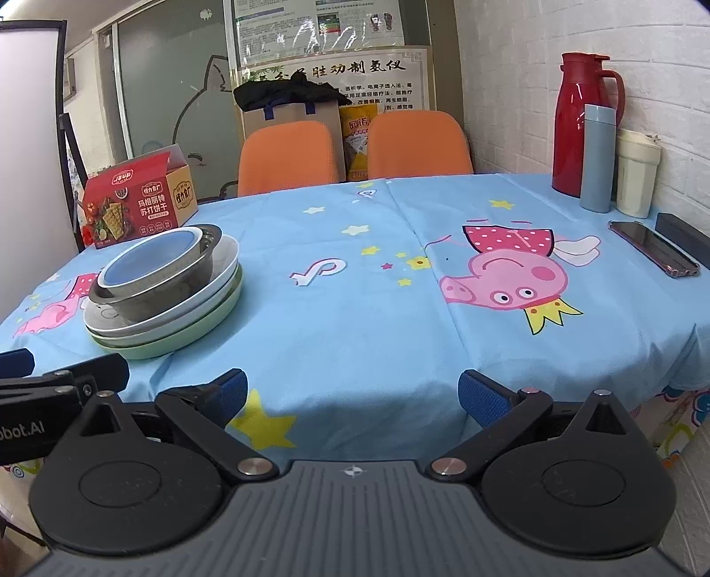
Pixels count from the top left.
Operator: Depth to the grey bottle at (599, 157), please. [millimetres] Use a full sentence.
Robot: The camera is separated from the grey bottle at (599, 157) by 405mm.
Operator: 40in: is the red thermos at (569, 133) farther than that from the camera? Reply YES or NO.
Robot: NO.
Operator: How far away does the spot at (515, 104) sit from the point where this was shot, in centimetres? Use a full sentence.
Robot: The range from the camera to the spot at (515, 104) is 87.6cm.
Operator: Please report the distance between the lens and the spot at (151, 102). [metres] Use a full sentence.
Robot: The distance between the lens and the spot at (151, 102) is 1.347m.
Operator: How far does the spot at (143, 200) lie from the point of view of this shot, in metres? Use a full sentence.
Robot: From the lens, the spot at (143, 200) is about 0.531m away.
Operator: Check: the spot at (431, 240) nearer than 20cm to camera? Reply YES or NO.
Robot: NO.
